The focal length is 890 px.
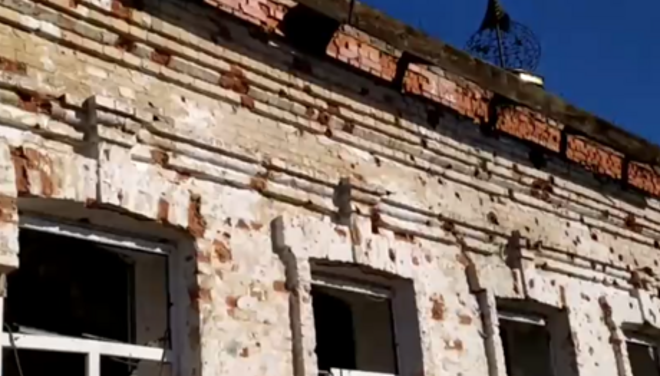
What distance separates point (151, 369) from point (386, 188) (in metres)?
2.23

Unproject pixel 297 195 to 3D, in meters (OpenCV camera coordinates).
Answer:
(-0.20, 0.05, 5.41)

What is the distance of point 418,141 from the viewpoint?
6550 mm

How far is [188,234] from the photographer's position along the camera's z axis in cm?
465

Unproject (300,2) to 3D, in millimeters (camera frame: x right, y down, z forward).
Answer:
(-189, -1184, 5697)

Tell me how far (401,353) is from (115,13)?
110 inches

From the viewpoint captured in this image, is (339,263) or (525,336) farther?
(525,336)

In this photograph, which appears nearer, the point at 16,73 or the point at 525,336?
the point at 16,73

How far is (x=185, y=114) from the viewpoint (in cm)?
494

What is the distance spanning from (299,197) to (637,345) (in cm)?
467

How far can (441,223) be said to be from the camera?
21.0 feet

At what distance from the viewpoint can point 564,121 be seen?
8.13m

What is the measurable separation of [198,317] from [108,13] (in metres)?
1.69

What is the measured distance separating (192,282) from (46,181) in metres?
0.96

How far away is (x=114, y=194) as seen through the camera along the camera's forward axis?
14.1 feet

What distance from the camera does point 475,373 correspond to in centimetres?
611

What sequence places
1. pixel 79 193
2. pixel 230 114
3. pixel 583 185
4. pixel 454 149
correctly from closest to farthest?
pixel 79 193
pixel 230 114
pixel 454 149
pixel 583 185

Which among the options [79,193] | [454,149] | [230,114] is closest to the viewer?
[79,193]

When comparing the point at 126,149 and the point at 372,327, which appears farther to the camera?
the point at 372,327

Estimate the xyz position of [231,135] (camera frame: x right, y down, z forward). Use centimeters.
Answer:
(-57, -31, 518)

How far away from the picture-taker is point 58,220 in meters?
4.28

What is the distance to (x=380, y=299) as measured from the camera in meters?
5.94

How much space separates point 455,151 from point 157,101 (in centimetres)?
280
